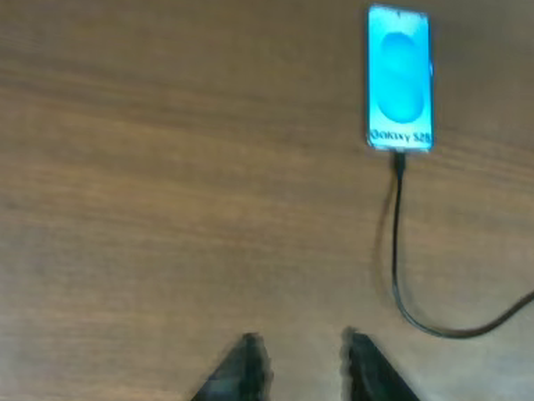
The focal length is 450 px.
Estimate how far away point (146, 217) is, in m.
0.379
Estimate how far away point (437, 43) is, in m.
0.479
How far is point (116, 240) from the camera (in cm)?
37.1
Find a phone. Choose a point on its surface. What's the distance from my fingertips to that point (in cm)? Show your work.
Where the fingertips would meet: pixel (305, 356), depth ≈ 9.5 cm
Phone: pixel (399, 63), depth ≈ 45.4 cm
Forward = object depth − fingertip depth = 45.4 − 9.5 = 35.9 cm
Right of the fingertips ≈ 9.2 cm
Down from the fingertips ≈ -16.8 cm
Distance = √(forward² + right² + down²) = √(35.9² + 9.2² + (-16.8)²) = 40.7 cm
